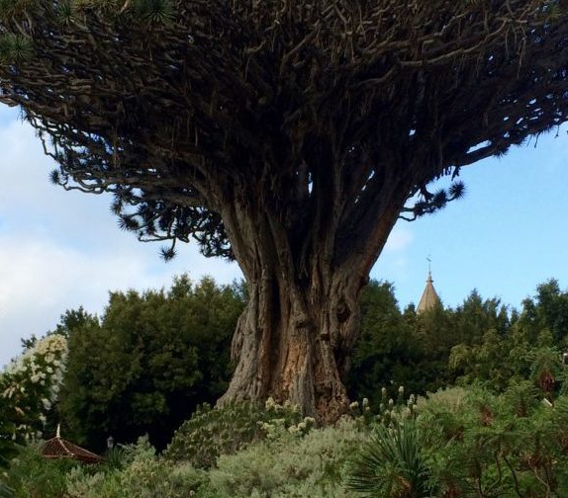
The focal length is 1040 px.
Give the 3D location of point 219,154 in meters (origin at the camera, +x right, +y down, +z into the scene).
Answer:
(-1.34, -1.95, 21.36)

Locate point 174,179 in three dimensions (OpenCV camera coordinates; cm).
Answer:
(-244, -156, 2307)

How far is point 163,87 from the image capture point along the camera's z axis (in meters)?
19.8

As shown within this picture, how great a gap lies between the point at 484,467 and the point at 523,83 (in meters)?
15.6

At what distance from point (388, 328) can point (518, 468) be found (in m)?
24.5

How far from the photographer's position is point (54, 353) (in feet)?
19.9

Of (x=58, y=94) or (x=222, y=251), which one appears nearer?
(x=58, y=94)

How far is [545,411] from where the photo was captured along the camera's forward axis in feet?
30.4

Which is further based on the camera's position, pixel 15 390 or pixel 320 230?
pixel 320 230

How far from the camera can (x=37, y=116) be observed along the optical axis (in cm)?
2229

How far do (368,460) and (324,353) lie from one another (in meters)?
12.5

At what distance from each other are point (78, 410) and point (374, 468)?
24.2 m

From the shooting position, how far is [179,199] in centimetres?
2410

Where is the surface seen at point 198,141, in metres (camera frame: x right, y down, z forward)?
(-1.75, -2.20, 21.11)

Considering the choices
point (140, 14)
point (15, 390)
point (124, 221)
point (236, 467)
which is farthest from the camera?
point (124, 221)

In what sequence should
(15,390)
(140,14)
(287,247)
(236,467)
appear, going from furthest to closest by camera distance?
(287,247), (140,14), (236,467), (15,390)

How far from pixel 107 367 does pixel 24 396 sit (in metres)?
26.1

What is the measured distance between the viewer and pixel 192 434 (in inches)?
728

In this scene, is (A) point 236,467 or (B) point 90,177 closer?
(A) point 236,467

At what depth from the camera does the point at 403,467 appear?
893cm

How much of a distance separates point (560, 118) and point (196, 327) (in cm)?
1365

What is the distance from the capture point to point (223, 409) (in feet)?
63.1

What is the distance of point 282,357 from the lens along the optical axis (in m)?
21.7
